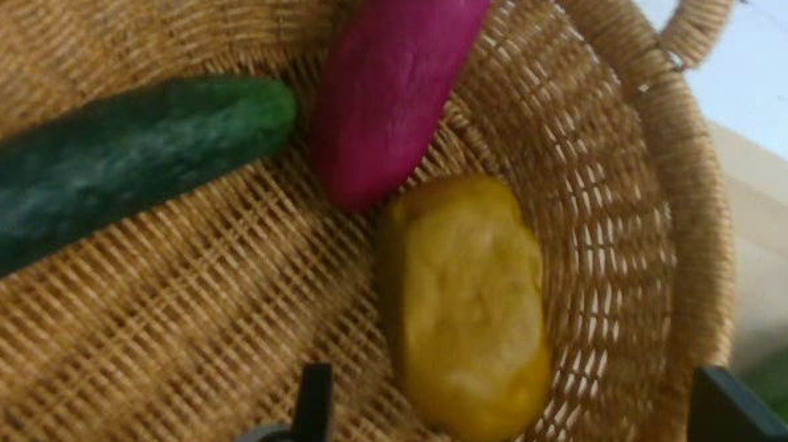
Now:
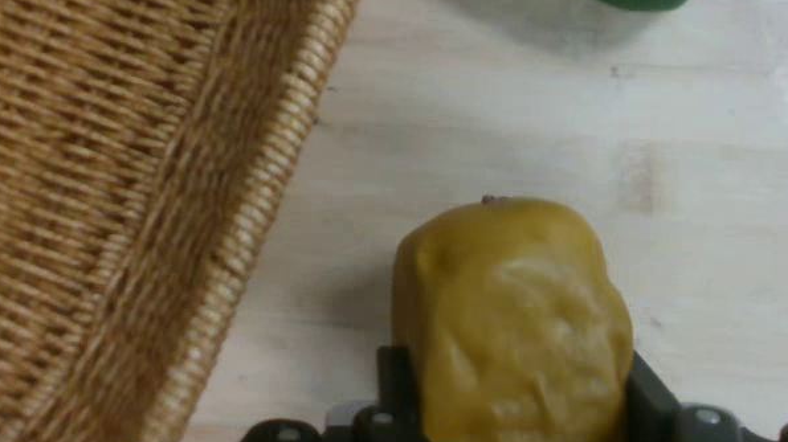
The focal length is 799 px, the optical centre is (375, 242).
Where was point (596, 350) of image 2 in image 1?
out of view
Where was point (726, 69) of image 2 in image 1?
out of view
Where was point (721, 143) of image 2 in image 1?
out of view
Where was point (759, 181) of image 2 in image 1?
out of view
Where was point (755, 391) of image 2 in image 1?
out of view
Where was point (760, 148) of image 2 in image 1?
out of view
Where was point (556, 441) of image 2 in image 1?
out of view
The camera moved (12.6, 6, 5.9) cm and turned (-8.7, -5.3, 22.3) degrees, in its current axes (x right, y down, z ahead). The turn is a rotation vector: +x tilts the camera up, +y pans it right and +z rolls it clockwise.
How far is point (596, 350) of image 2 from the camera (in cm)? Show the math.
Match in image 1: out of view, so can't triangulate
Estimated depth ≈ 15.7 cm
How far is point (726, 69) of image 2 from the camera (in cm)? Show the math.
Match in image 1: out of view, so can't triangulate
Estimated depth ≈ 25.6 cm
